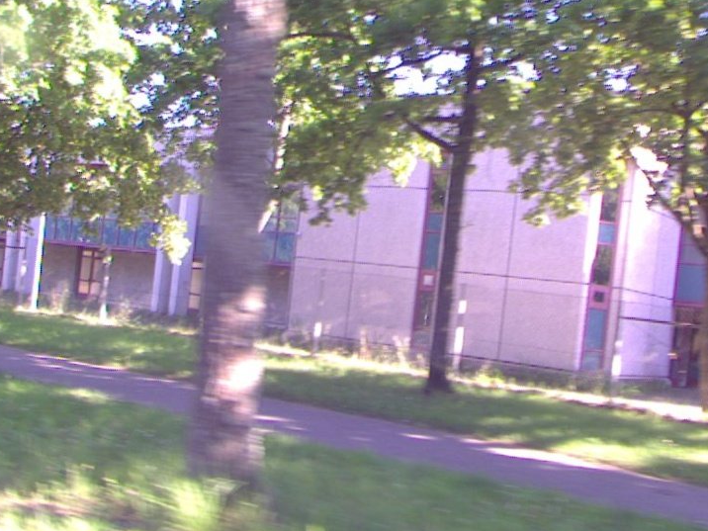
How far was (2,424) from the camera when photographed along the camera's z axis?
8.27m

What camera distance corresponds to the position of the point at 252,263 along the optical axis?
5.25 meters

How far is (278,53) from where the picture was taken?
17.4 ft

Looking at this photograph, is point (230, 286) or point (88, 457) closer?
point (230, 286)

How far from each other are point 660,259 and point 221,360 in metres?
26.1

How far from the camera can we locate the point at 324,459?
783 centimetres

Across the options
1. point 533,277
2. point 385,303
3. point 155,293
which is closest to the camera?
point 533,277

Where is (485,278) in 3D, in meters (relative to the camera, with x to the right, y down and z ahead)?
(3.96, 0.37, 28.97)

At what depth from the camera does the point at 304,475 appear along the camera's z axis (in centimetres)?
689

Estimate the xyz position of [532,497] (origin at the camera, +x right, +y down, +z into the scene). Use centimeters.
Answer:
(132, 164, 699)

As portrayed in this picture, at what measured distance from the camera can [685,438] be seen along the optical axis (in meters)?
11.9

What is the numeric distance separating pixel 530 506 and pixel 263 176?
2843 mm

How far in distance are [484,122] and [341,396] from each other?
5.41 m

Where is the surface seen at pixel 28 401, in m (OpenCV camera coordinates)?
(-3.06, 1.26, 9.47)

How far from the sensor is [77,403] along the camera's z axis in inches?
376

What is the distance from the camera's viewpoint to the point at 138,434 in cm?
821

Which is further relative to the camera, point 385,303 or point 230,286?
point 385,303

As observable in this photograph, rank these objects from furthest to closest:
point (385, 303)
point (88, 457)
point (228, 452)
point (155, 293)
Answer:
point (155, 293), point (385, 303), point (88, 457), point (228, 452)

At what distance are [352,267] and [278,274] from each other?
12.0 meters

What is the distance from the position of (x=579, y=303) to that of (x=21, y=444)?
21.8 metres

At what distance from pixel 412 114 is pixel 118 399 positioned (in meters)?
5.20

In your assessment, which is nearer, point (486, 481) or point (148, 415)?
point (486, 481)

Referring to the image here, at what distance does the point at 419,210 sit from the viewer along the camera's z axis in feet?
100
